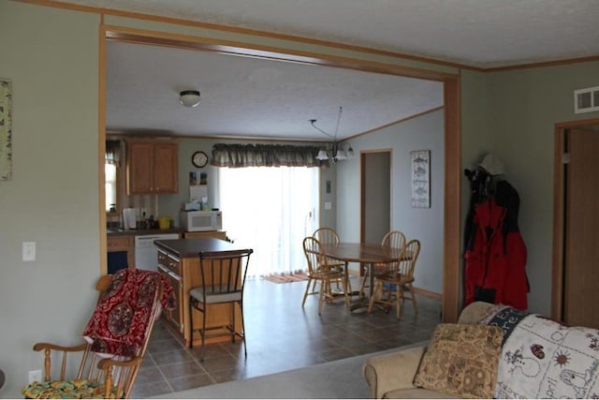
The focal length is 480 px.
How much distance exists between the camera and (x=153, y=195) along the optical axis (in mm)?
7270

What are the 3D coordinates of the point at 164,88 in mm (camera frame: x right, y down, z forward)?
(-1323, -1089, 4695)

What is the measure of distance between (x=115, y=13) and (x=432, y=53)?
2.38m

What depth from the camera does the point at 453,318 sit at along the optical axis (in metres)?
4.26

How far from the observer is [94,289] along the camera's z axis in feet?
9.53

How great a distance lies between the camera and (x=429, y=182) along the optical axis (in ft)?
21.4

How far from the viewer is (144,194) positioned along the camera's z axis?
711cm

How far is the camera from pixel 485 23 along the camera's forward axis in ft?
10.0

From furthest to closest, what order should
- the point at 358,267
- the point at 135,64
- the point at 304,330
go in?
the point at 358,267 > the point at 304,330 > the point at 135,64

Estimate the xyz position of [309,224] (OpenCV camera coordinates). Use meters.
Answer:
(0.17, 0.43, 8.53)

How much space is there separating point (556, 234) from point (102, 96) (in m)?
3.63

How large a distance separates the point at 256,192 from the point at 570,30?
5.59 meters

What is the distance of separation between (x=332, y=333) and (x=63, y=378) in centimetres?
286

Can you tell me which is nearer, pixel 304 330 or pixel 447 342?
pixel 447 342

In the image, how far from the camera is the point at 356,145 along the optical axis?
317 inches

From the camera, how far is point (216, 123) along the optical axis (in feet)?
21.3

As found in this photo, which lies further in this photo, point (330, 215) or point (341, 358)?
point (330, 215)

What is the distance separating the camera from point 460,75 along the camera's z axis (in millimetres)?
4234

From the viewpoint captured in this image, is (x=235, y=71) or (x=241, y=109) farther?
(x=241, y=109)

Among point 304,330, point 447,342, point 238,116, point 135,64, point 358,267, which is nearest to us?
point 447,342

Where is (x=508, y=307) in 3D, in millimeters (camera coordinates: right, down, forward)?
(1200, 617, 2754)

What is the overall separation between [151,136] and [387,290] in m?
4.06

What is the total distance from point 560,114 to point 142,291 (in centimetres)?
348
